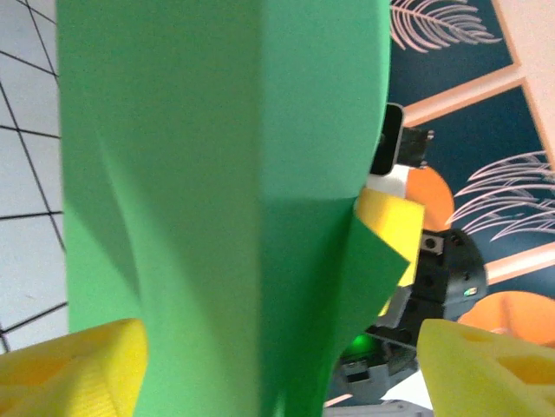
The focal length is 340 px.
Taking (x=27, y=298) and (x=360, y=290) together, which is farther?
(x=27, y=298)

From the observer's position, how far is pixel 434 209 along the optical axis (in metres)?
0.682

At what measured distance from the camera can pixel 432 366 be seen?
0.087 metres

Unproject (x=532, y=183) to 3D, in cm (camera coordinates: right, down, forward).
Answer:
(48.8, -5.1, 64.7)

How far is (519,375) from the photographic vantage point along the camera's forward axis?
71 mm

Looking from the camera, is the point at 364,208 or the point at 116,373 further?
the point at 364,208

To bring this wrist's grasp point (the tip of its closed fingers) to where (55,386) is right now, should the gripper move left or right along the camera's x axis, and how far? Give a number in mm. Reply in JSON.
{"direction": "left", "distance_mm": 40}

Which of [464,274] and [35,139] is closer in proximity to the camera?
[464,274]

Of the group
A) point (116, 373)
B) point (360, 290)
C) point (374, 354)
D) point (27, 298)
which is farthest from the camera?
point (27, 298)

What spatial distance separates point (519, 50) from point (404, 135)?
635 millimetres

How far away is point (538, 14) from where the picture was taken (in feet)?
2.080

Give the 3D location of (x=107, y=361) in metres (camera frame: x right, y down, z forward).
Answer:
(-0.037, 0.033, 0.074)

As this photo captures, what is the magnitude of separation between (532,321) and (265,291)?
0.774 meters

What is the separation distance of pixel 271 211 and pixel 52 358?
58mm

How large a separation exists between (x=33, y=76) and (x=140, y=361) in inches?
19.35

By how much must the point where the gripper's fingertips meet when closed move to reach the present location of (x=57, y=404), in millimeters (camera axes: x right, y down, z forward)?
(-39, -1, -36)

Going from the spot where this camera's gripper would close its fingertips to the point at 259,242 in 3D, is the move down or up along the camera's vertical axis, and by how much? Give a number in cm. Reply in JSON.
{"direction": "up", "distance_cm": 2.6}

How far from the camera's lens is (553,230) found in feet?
2.104

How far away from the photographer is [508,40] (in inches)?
25.30

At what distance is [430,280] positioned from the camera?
0.183m

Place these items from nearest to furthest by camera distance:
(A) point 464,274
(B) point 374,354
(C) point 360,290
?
(C) point 360,290
(A) point 464,274
(B) point 374,354

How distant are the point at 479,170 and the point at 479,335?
0.690m

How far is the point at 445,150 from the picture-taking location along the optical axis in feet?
2.215

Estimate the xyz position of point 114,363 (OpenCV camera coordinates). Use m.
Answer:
(-0.036, 0.035, 0.077)

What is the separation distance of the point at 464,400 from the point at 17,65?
54.2 cm

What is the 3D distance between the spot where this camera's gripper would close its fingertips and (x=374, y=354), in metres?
0.205

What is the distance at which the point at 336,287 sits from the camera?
0.106 meters
